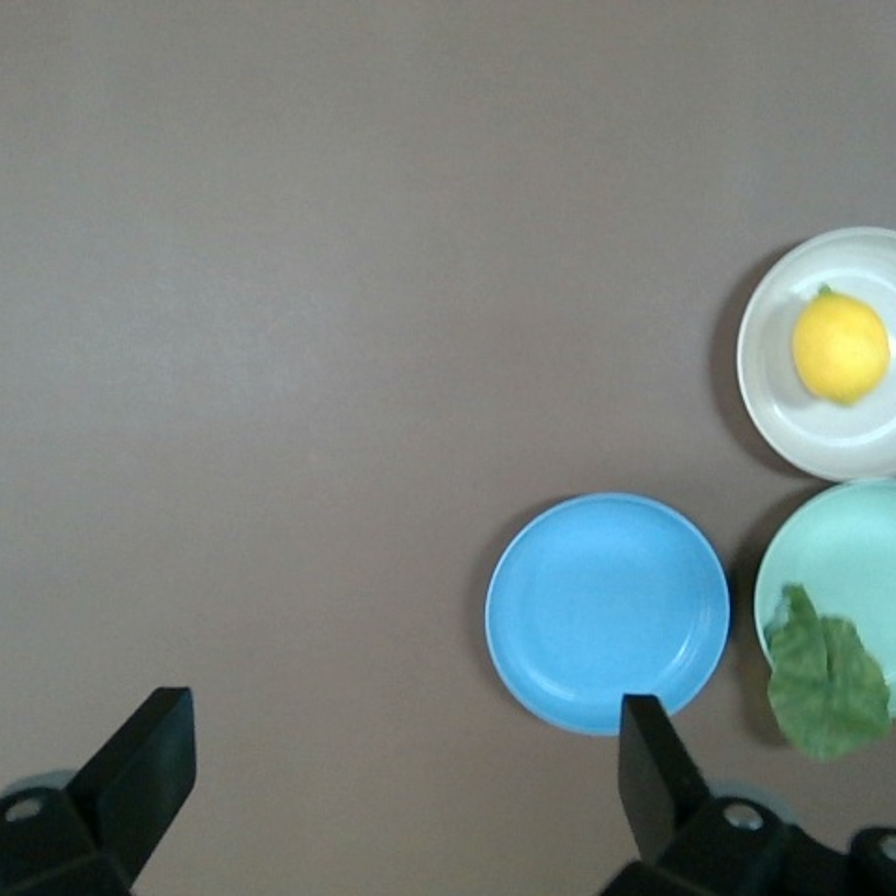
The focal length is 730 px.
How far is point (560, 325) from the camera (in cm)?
58.9
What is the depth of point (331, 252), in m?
0.58
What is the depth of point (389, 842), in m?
0.62
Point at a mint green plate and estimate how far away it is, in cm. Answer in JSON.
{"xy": [885, 551], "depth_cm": 59.7}
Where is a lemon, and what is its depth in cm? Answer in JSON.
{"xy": [840, 335], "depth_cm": 53.8}
